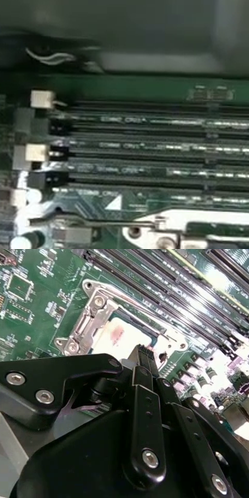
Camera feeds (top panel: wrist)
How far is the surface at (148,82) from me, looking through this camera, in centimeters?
19.5 cm
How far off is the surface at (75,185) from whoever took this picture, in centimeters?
19.6 cm
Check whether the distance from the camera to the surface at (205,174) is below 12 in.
Yep
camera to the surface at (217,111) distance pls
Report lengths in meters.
0.189 m
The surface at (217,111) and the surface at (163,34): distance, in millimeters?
56 mm
